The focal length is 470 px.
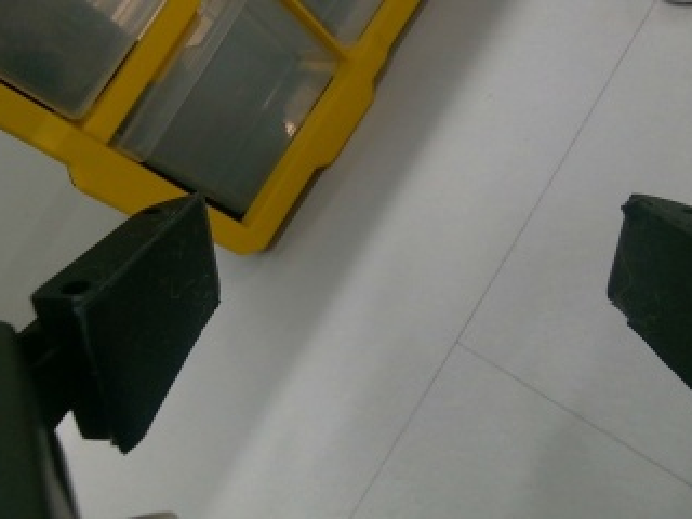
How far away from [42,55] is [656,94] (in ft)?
0.83

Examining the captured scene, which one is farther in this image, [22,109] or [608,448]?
[22,109]

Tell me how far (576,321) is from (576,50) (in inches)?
4.97

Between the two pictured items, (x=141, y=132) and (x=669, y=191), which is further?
(x=141, y=132)

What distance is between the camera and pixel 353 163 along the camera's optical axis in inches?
11.04

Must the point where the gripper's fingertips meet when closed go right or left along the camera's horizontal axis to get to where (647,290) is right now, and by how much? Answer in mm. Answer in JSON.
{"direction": "right", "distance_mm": 43}

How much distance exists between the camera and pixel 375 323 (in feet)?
0.70

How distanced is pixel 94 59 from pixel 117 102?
0.79 inches

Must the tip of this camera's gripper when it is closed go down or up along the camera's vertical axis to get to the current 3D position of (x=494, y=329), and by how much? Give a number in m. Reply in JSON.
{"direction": "down", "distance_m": 0.031}

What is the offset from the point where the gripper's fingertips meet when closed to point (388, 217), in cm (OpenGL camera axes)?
(0.9, 1.7, -13.1)

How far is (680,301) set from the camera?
7.6 cm

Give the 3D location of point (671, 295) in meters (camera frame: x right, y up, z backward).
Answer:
(0.057, -0.006, -0.078)

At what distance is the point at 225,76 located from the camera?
0.26 meters

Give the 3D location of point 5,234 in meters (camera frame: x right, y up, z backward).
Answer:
(-0.654, 0.048, -0.953)

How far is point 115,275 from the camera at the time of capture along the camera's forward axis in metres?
0.07

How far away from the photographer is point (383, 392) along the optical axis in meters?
0.19

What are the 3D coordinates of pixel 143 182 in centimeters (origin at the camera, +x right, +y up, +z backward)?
(-10.0, 3.8, -24.2)

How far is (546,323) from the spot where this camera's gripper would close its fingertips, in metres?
0.08

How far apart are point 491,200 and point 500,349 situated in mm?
66

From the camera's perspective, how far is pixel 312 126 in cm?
28.3

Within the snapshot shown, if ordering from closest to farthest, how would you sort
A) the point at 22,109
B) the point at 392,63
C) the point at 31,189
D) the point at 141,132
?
1. the point at 22,109
2. the point at 141,132
3. the point at 392,63
4. the point at 31,189

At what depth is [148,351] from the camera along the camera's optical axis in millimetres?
78

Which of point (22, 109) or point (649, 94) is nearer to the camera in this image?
point (649, 94)

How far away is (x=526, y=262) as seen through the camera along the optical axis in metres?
0.17

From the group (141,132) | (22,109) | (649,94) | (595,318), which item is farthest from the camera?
(141,132)

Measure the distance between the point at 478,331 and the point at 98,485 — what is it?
286 millimetres

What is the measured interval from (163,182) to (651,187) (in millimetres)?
219
